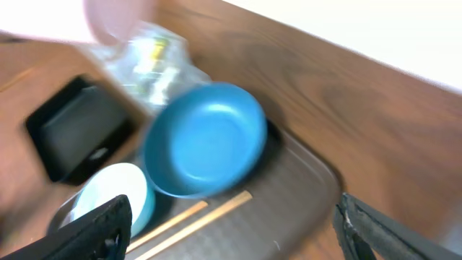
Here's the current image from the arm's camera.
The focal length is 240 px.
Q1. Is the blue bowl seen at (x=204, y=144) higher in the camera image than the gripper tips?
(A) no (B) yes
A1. (B) yes

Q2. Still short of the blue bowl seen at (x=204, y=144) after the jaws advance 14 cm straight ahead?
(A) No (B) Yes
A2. (B) Yes

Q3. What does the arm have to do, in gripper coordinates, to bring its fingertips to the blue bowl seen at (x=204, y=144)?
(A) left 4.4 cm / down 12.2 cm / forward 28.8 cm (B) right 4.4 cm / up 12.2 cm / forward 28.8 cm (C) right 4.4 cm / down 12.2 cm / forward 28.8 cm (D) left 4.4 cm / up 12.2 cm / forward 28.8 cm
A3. (A) left 4.4 cm / down 12.2 cm / forward 28.8 cm

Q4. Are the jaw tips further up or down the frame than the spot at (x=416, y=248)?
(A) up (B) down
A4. (A) up

